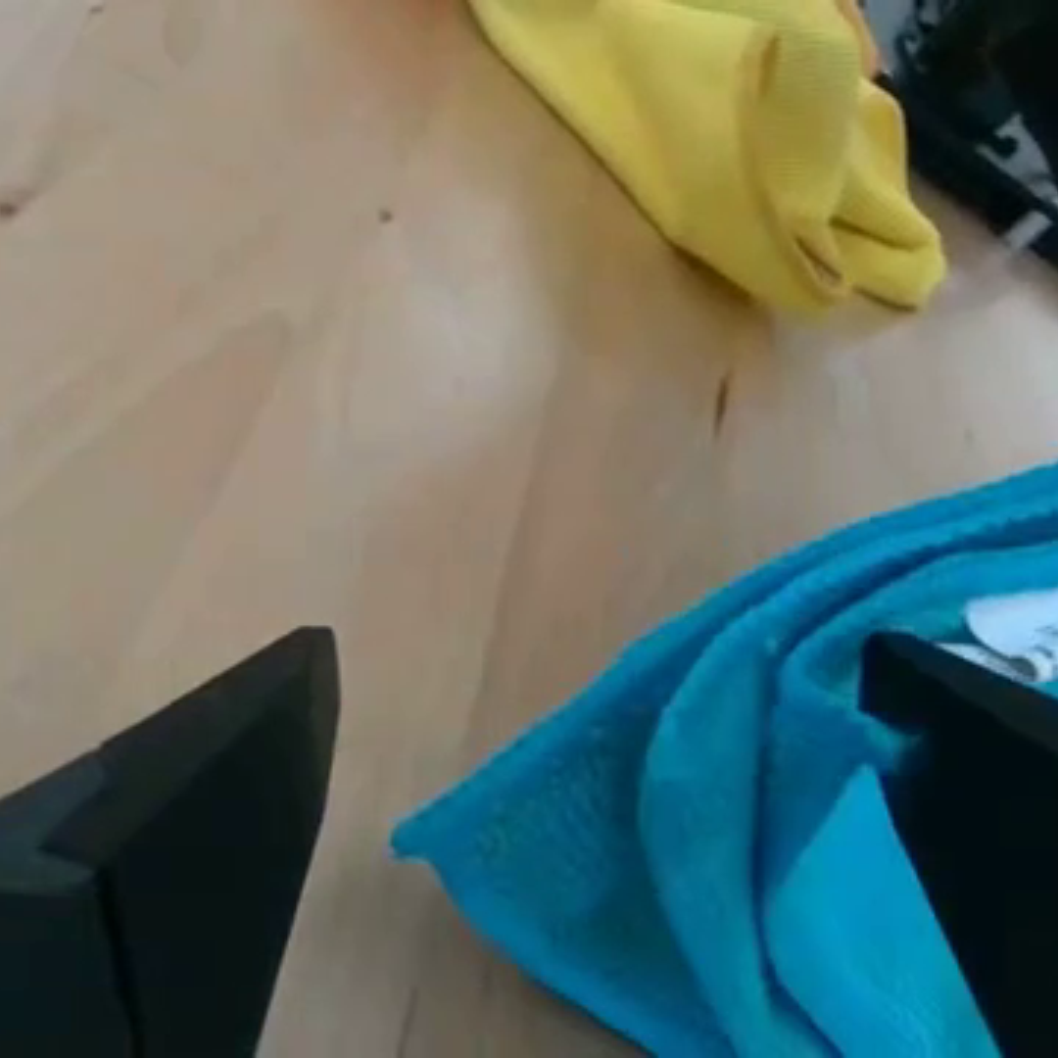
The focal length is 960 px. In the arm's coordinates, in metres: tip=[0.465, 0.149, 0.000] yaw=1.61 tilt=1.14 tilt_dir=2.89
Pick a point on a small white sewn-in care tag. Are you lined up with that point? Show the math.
Small white sewn-in care tag: at (1053, 630)
Where the gripper would land if lowered vertically: (518, 734)
Error right in the image ≈ 0.041 m
Error up in the image ≈ 0.003 m
Image right, in the arm's axes = (cos(yaw), sin(yaw)) = (cos(1.61), sin(1.61)) = (-0.039, 0.999)
Image up, in the arm's axes = (-sin(yaw), cos(yaw)) = (-0.999, -0.039)
Move = error right · image right + error up · image up = 0.041 · (-0.039, 0.999) + 0.003 · (-0.999, -0.039) = (-0.005, 0.041) m
Goal = tip + move = (0.465, 0.149) + (-0.005, 0.041) = (0.460, 0.190) m
Distance to move = √((-0.005)² + 0.041²) = 0.041 m
Lined up (within 0.02 m)? 0.041 ≥ 0.02, so no
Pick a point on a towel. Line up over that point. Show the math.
Towel: at (718, 98)
Where the gripper would land if lowered vertically: (518, 734)
Error right in the image ≈ 0.046 m
Error up in the image ≈ 0.173 m
Image right, in the arm's axes = (cos(yaw), sin(yaw)) = (cos(1.61), sin(1.61)) = (-0.039, 0.999)
Image up, in the arm's axes = (-sin(yaw), cos(yaw)) = (-0.999, -0.039)
Move = error right · image right + error up · image up = 0.046 · (-0.039, 0.999) + 0.173 · (-0.999, -0.039) = (-0.175, 0.039) m
Goal = tip + move = (0.465, 0.149) + (-0.175, 0.039) = (0.290, 0.188) m
Distance to move = √((-0.175)² + 0.039²) = 0.179 m
Lined up before the move (within 0.02 m)? 0.179 ≥ 0.02, so no
